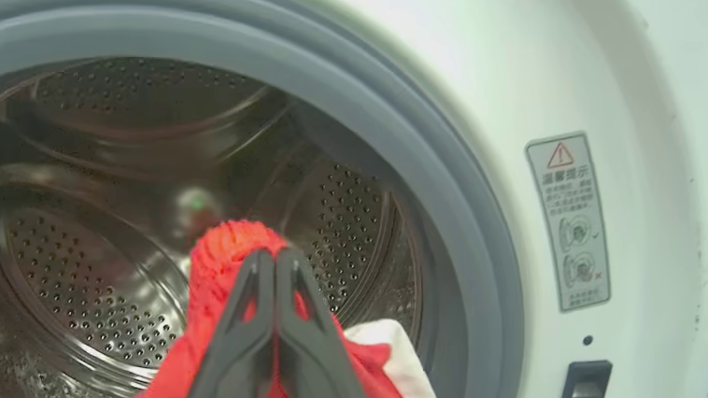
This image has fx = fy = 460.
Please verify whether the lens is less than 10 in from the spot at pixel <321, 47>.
yes
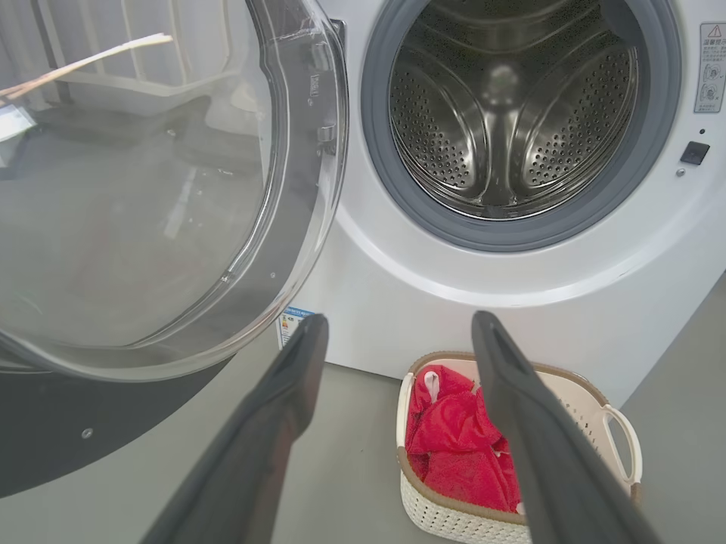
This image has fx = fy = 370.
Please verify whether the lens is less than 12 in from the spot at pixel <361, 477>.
no
